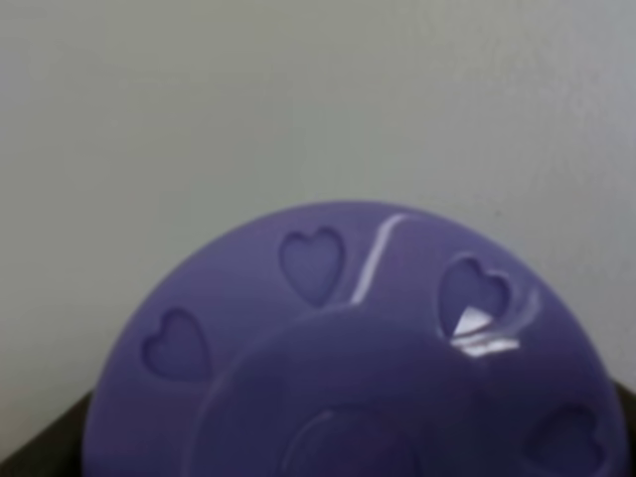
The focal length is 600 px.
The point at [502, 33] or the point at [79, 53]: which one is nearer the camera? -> Comparing the point at [502, 33] and the point at [79, 53], the smaller distance from the camera belongs to the point at [502, 33].
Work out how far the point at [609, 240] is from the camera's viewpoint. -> The z-distance from the camera to the point at [609, 240] is 4.5 inches.
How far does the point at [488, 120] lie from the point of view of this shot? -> The range from the camera to the point at [488, 120] is 4.7 inches.
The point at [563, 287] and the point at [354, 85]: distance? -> The 3D distance between the point at [563, 287] and the point at [354, 85] comes to 2.3 inches.
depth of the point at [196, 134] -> The image puts the point at [196, 134] at a depth of 5.2 inches.
